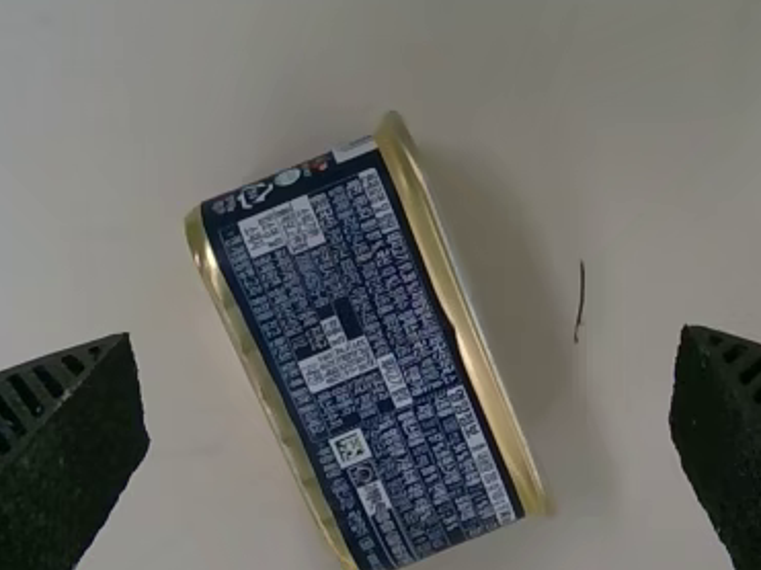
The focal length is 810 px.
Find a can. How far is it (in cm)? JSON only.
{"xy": [362, 368], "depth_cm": 16.9}
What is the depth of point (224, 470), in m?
0.22
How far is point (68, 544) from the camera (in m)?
0.10
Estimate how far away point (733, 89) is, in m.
0.23
